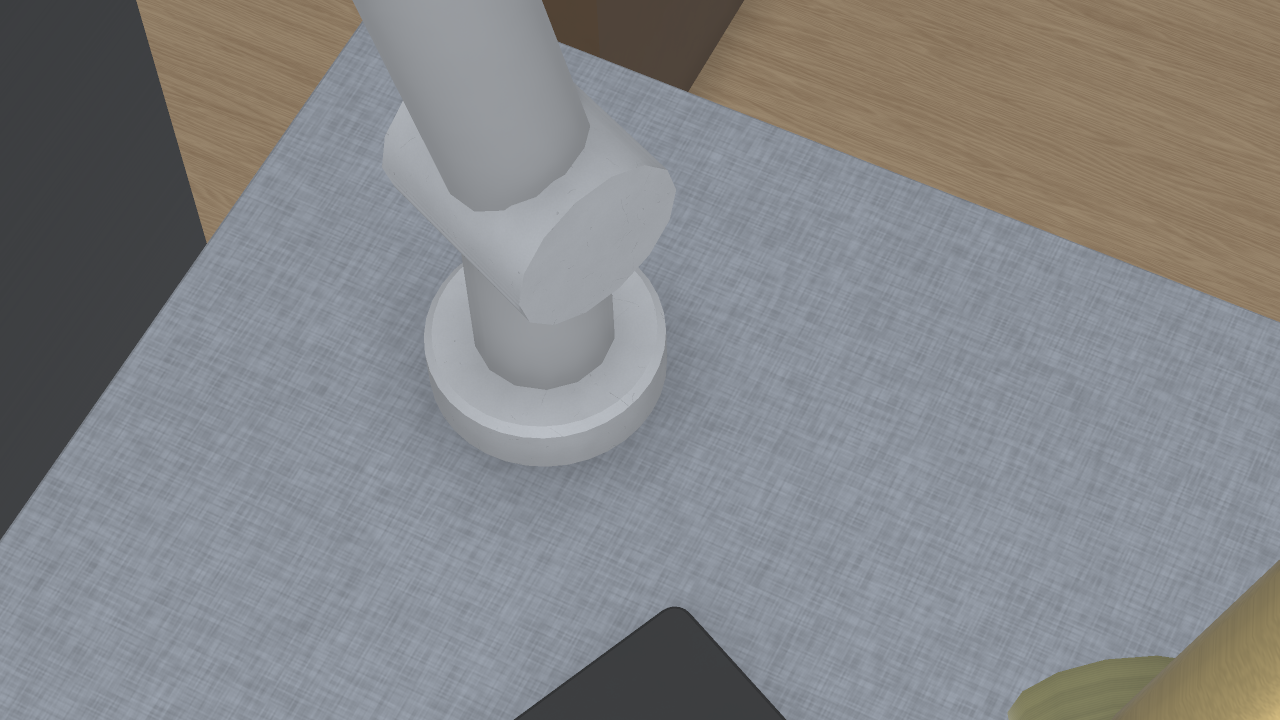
- Find the distance between the point at (190, 503) and the camera.
A) 4.2 ft
B) 2.8 ft
- A
- Find the distance between the point at (747, 708) and the camera.
A) 4.0 ft
B) 2.6 ft
- A
- Find the distance between the point at (437, 236) and the camera.
A) 4.5 ft
B) 7.7 ft
- A
